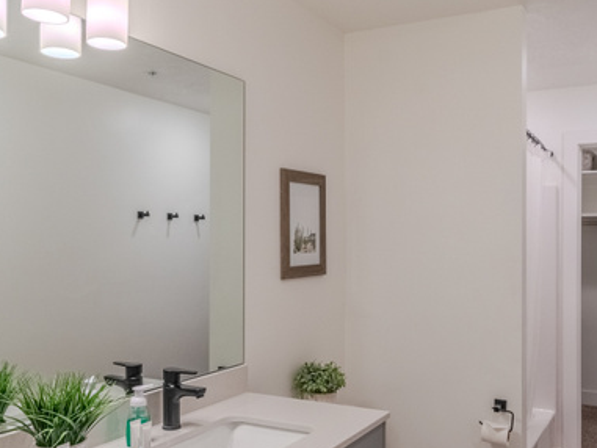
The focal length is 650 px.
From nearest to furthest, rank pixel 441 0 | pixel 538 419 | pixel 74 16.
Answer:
pixel 74 16
pixel 441 0
pixel 538 419

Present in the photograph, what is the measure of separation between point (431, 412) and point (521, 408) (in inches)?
15.2

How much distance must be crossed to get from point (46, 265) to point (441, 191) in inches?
68.9

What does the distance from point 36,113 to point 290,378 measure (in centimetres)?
143

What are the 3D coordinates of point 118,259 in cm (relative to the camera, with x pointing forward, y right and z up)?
(187, -52, -11)

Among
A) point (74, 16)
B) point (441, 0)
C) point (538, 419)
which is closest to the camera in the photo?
point (74, 16)

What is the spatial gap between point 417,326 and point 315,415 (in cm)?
101

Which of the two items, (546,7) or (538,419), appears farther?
(538,419)

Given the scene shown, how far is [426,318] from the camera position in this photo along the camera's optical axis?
2.86 metres

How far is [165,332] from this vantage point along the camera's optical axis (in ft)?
6.56

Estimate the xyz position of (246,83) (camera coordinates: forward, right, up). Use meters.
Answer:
(2.37, -0.19, 0.50)

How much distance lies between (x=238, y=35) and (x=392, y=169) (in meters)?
0.98

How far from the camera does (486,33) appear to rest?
2.78m

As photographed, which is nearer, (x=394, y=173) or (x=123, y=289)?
(x=123, y=289)

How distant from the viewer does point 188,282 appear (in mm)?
2106

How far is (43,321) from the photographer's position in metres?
1.62

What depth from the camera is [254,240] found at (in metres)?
2.37

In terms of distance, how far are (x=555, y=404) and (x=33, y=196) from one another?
3.42 m

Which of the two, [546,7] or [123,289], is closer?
[123,289]

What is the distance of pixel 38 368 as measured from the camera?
159cm

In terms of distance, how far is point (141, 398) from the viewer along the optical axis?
1.56 metres

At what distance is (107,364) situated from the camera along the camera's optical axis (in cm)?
179

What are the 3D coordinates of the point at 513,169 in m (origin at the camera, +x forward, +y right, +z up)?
(2.69, 0.88, 0.21)
